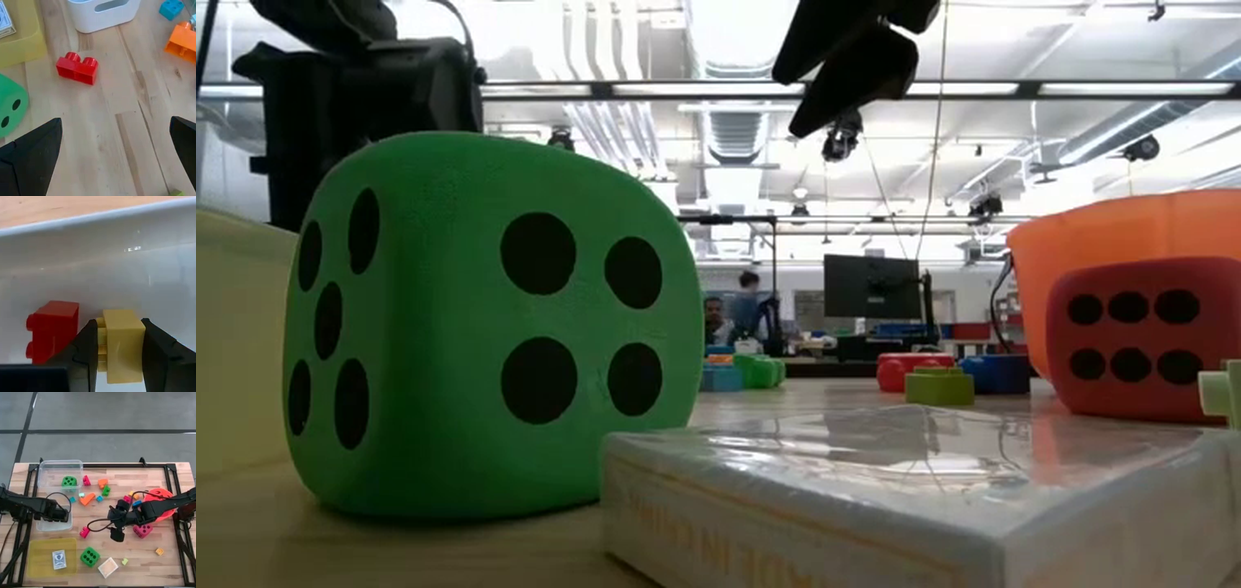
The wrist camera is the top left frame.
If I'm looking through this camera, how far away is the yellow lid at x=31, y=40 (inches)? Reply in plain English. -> In this image, the depth of the yellow lid at x=31, y=40 is roughly 10.5 in.
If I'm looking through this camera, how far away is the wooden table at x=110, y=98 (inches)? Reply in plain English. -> In this image, the depth of the wooden table at x=110, y=98 is roughly 11.7 in.
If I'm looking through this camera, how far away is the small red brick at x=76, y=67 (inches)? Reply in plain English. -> In this image, the depth of the small red brick at x=76, y=67 is roughly 11.0 in.
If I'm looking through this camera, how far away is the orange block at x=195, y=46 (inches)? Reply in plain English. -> In this image, the depth of the orange block at x=195, y=46 is roughly 11.5 in.
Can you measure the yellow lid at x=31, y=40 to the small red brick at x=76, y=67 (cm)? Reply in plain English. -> The actual distance between the yellow lid at x=31, y=40 and the small red brick at x=76, y=67 is close to 7.9 cm.
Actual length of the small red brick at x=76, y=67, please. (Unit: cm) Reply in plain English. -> The real-world length of the small red brick at x=76, y=67 comes to approximately 6.4 cm.
